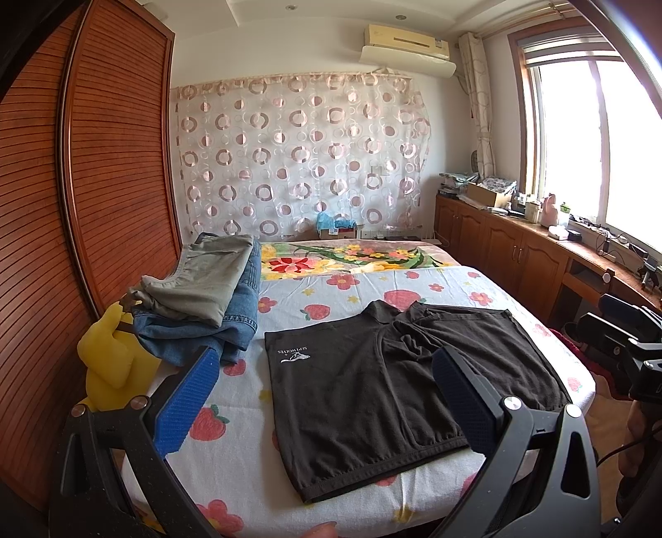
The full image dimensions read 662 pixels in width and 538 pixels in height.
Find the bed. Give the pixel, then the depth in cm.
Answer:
(413, 285), 49.4 cm

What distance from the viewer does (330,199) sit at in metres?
2.005

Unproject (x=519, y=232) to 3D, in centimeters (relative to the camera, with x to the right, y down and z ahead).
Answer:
(114.7, -27.7, 117.1)

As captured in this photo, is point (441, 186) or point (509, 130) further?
point (441, 186)

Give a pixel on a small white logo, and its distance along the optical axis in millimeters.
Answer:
(295, 354), 328 millimeters

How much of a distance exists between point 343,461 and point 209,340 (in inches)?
8.07

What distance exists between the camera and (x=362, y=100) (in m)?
1.654

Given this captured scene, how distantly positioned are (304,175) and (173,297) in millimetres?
1831

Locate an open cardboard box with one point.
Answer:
(488, 194)

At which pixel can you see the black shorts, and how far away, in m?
(396, 380), 0.281 m

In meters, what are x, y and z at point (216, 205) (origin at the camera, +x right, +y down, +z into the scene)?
(-0.890, -0.607, 1.916)

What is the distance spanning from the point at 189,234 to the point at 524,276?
252.2 centimetres

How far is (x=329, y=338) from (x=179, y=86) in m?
2.330

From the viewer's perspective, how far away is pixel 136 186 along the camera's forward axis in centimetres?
76.2

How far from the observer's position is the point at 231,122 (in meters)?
1.637

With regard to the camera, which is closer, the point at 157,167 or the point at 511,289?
the point at 157,167

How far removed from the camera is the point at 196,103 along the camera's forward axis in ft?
4.963

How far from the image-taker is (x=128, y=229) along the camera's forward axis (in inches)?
28.95

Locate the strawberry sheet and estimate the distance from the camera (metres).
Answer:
[343,289], 0.486 metres

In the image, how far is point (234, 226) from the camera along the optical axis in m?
2.011

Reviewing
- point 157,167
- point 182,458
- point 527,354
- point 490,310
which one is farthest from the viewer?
point 157,167

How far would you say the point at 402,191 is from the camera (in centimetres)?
198.8

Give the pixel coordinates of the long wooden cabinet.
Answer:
(509, 244)
